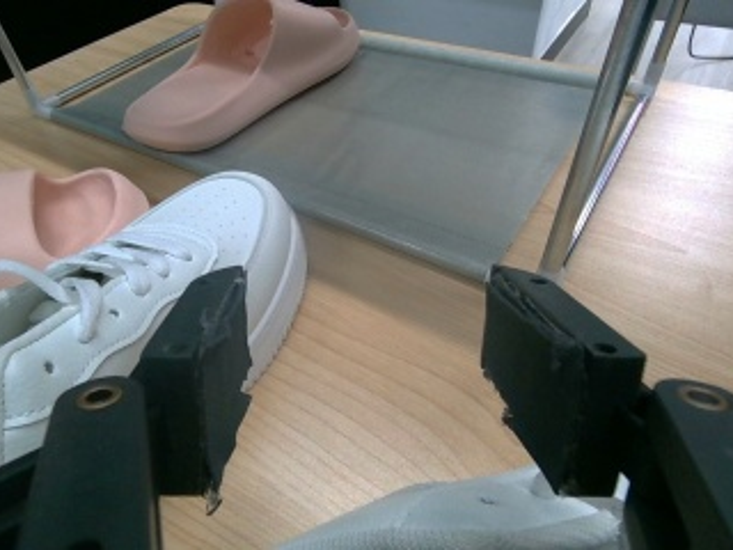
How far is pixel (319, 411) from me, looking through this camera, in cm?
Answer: 23 cm
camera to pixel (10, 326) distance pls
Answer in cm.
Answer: 17 cm
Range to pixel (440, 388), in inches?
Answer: 9 in
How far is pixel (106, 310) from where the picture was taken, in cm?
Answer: 16 cm
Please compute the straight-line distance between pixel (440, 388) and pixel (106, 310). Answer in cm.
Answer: 15 cm
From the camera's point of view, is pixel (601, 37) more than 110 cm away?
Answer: yes
